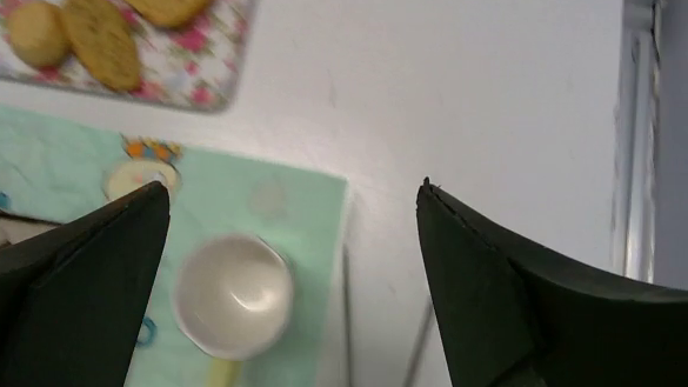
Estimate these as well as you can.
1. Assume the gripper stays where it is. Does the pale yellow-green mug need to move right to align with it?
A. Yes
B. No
A
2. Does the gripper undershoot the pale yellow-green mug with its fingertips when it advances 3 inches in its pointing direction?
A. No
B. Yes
A
